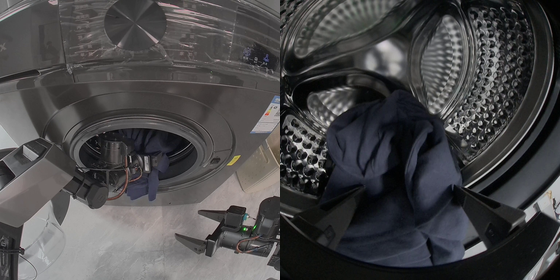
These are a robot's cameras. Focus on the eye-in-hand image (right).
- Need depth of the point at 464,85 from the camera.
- I'd estimate 272 millimetres.
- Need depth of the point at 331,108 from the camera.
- I'd estimate 167 millimetres.
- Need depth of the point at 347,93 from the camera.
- I'd estimate 158 millimetres.
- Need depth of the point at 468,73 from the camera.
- I'd estimate 246 millimetres.
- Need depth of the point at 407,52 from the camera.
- I'd estimate 133 millimetres.
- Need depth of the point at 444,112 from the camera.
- I'd estimate 316 millimetres.
